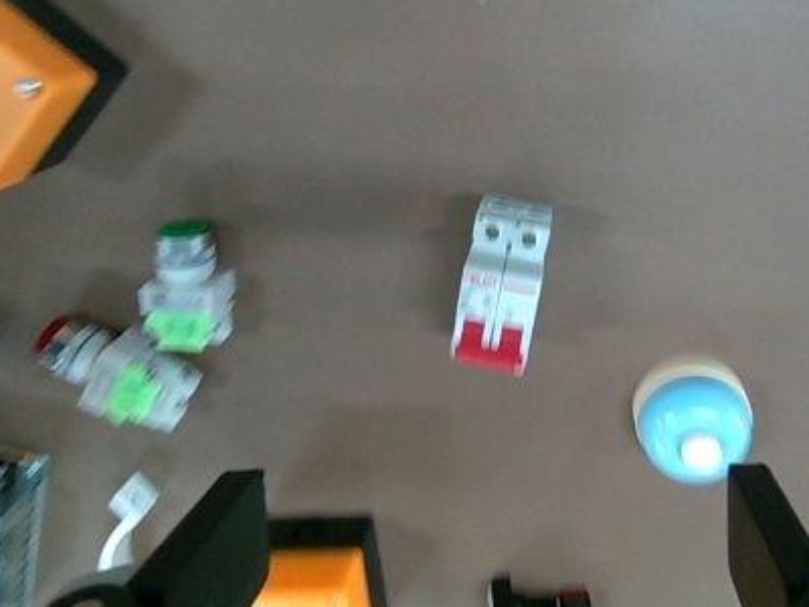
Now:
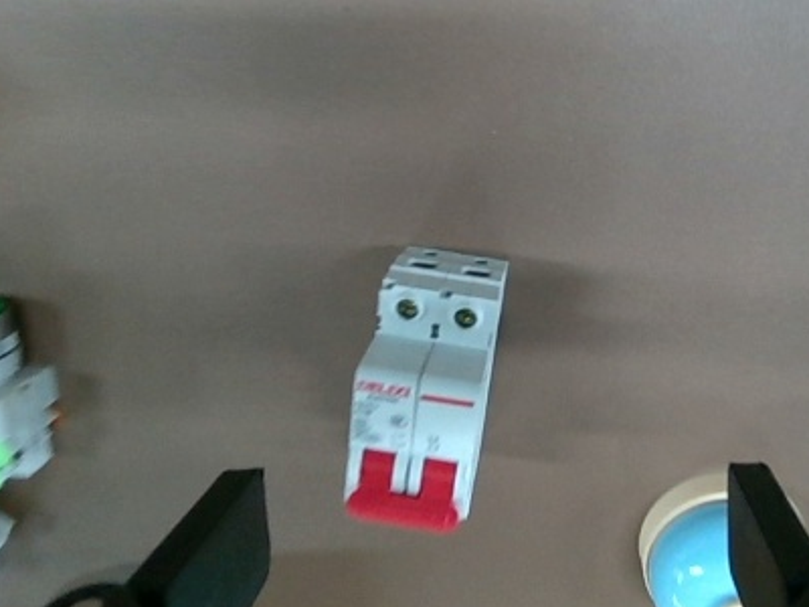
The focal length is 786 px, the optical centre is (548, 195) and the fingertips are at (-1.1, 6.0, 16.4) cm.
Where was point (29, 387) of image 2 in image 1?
[220, 282]
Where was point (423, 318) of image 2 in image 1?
[502, 239]
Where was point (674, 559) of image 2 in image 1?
[656, 412]
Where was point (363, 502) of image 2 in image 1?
[463, 353]
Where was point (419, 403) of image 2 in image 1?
[501, 291]
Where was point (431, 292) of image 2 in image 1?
[508, 222]
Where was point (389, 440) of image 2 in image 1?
[481, 314]
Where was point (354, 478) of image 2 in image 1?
[458, 337]
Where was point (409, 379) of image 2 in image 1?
[495, 275]
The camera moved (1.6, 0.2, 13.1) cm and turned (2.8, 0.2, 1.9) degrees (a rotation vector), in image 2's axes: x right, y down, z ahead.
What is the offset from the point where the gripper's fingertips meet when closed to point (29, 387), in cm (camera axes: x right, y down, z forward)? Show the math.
Same point in image 1: (220, 282)
Lens distortion: small
With the camera's turn undone = (220, 282) rotated by (-2.8, -0.2, -1.9) degrees = (218, 332)
Shift in x = 218 − 29 = 189 px
Pixels from centre = 218 − 548 = -330 px
Depth = (focal length × move right − pixels from centre × move ahead) ÷ shift = (786 × 1.6 − (-330) × 13.1) ÷ 189 = (1257.6 − (-4323)) ÷ 189 = 5580.6 ÷ 189 = 29.5 cm
Right of the camera ≈ -19.8 cm
Down from the camera ≈ 7.3 cm
From the fingertips = (right, down, depth) − fingertips = (-19.8, 7.3, 29.5) − (-1.1, 6.0, 16.4) = (-18.7, 1.3, 13.1) cm
Between the fingers? no
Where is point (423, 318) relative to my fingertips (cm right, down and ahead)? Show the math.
Same point in image 1: (502, 239)
Lens distortion: small
With the camera's turn undone = (502, 239) rotated by (-2.8, -0.2, -1.9) degrees = (501, 279)
Shift in x = 501 − 423 = 78 px
Pixels from centre = 501 − 548 = -47 px
Depth = (focal length × move right − pixels from centre × move ahead) ÷ shift = (786 × 1.6 − (-47) × 13.1) ÷ 78 = (1257.6 − (-615.7)) ÷ 78 = 1873.3 ÷ 78 = 24.0 cm
Right of the camera = (x − centre x) × depth ÷ focal length = (423 − 548) × 24.0 ÷ 786 = -3.8 cm
Down from the camera = (y − centre y) × depth ÷ focal length = (318 − 195) × 24.0 ÷ 786 = 3.8 cm
From the fingertips = (right, down, depth) − fingertips = (-3.8, 3.8, 24.0) − (-1.1, 6.0, 16.4) = (-2.7, -2.2, 7.6) cm
Between the fingers? no
